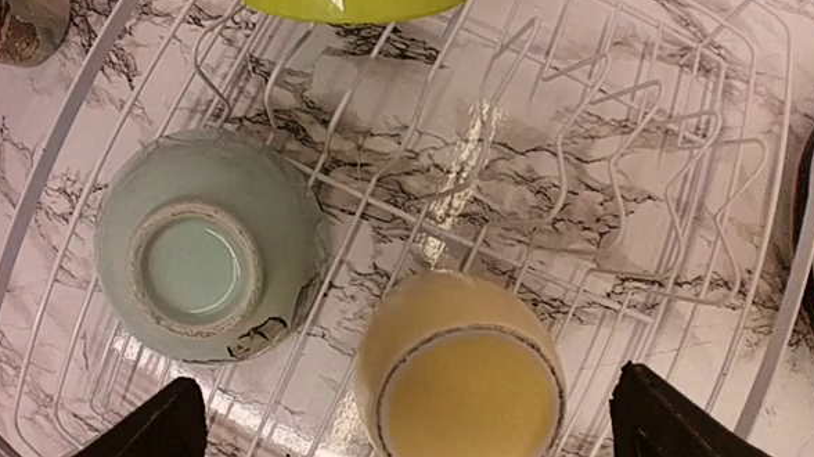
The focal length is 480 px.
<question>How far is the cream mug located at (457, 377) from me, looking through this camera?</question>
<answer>12.5 centimetres</answer>
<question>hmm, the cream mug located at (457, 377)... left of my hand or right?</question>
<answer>Right</answer>
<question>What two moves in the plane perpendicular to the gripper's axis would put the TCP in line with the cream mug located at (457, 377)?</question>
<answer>Right by 1.5 centimetres / down by 2.0 centimetres</answer>
